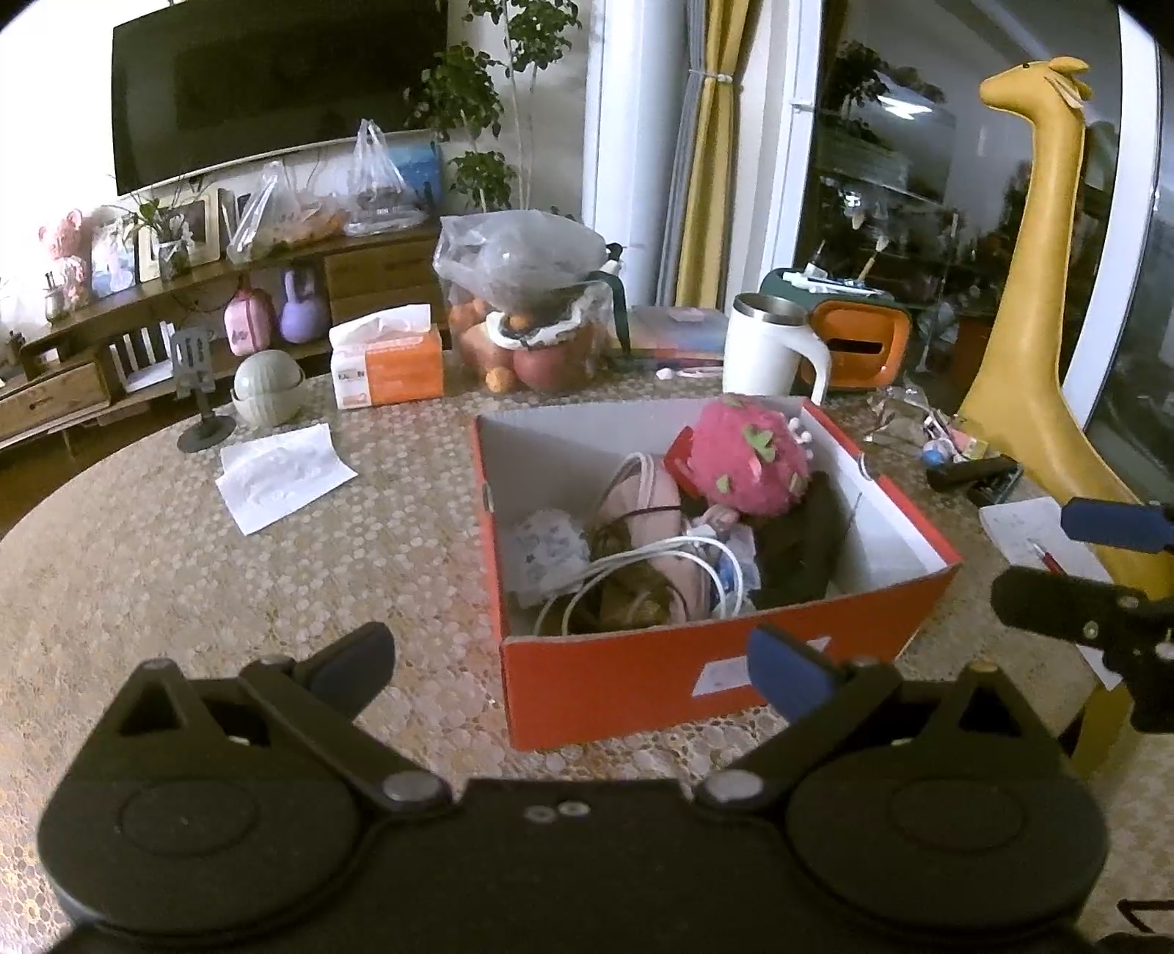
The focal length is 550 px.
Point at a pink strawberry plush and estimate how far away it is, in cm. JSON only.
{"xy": [748, 461], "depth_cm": 34.3}
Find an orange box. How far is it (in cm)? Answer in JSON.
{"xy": [401, 369], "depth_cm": 57.3}
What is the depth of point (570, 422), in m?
0.39
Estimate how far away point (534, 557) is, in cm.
38.3
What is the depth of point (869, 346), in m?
0.63
